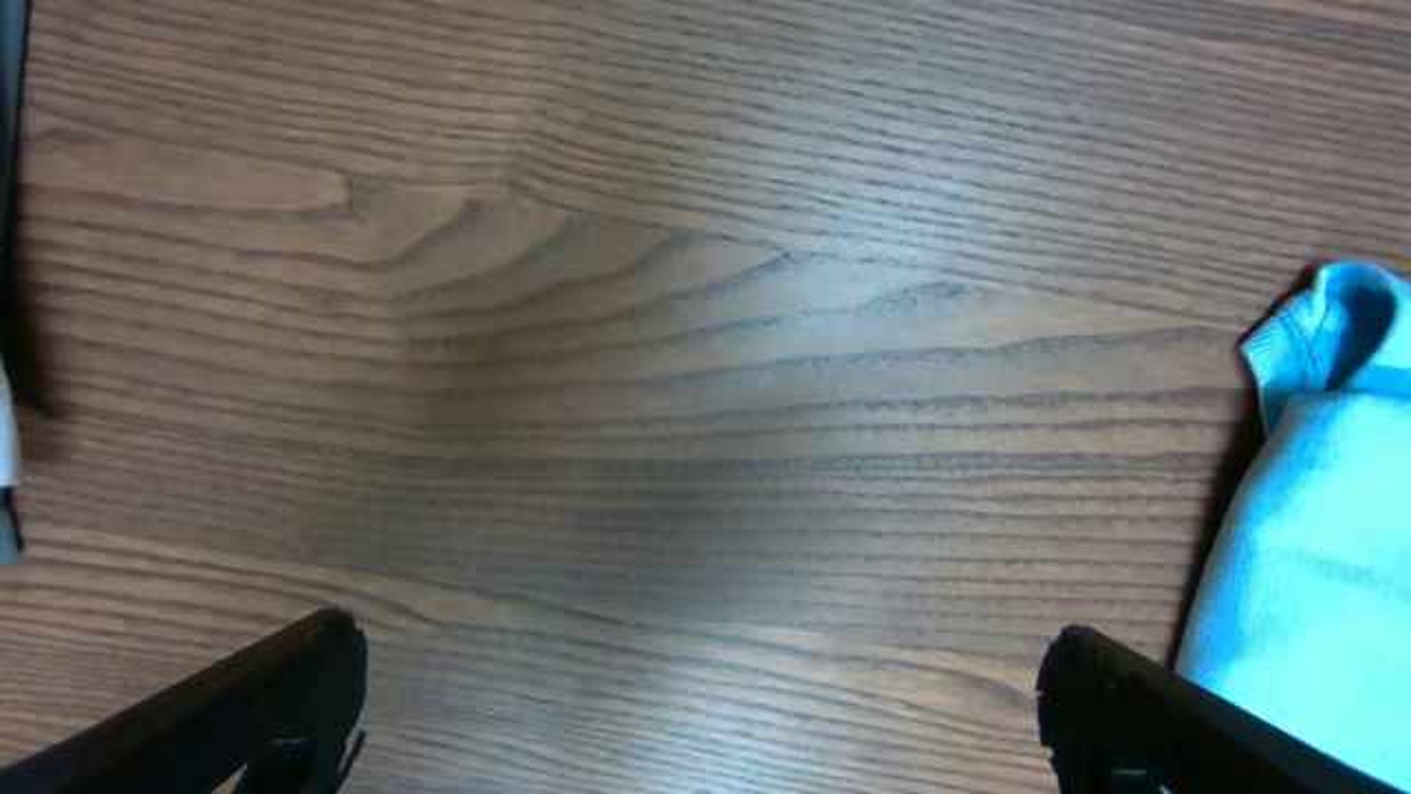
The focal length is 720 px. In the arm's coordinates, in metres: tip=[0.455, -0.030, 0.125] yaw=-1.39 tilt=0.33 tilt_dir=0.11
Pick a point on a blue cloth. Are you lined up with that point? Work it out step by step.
Blue cloth: at (1295, 647)
Spot straight below the gripper: (694, 453)
Offset right in the picture ≈ 0.181 m
Offset up in the picture ≈ -0.054 m
Picture right, in the arm's axes = (cos(yaw), sin(yaw)) = (cos(-1.39), sin(-1.39)) = (0.180, -0.984)
Picture up, in the arm's axes = (-sin(yaw), cos(yaw)) = (0.984, 0.180)
Move = offset right × picture right + offset up × picture up = 0.181 × (0.180, -0.984) + (-0.054) × (0.984, 0.180) = (-0.021, -0.188) m
Target = tip + move = (0.455, -0.030) + (-0.021, -0.188) = (0.434, -0.218) m
Length of the move = √((-0.021)² + (-0.188)²) = 0.189 m
Lined up (within 0.02 m)? 0.189 ≥ 0.02, so no
